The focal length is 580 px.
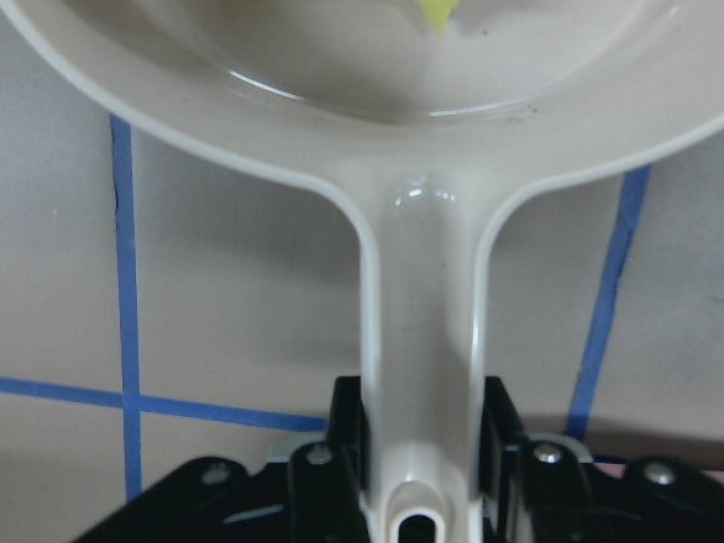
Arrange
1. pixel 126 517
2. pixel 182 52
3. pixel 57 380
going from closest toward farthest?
pixel 126 517, pixel 182 52, pixel 57 380

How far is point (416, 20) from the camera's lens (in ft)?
0.582

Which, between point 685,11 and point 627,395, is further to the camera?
point 627,395

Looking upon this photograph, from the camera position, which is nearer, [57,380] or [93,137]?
[93,137]

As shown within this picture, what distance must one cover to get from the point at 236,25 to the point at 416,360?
117 millimetres

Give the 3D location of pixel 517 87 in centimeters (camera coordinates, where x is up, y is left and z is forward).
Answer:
(5.8, -4.8, 18.0)

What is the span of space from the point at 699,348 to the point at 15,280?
34.7 cm

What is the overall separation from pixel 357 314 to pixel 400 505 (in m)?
0.152

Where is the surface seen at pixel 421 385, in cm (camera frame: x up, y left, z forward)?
(-2.8, -1.5, 14.3)

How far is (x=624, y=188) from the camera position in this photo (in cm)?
26.1

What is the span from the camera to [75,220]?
0.958 ft

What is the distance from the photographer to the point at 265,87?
184mm

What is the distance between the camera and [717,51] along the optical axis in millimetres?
146

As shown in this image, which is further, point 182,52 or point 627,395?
point 627,395

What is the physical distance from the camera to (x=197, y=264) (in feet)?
0.961

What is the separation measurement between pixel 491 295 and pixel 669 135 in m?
0.155

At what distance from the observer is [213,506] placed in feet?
0.307

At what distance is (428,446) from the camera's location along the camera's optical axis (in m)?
0.144

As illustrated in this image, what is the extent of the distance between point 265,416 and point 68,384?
0.358 ft

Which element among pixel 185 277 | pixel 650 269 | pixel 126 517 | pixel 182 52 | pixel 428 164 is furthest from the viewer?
pixel 185 277

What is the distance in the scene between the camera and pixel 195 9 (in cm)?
17.8

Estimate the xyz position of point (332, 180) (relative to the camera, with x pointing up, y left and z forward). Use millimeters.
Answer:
(21, 7, 136)

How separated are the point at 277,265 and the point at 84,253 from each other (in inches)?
3.89
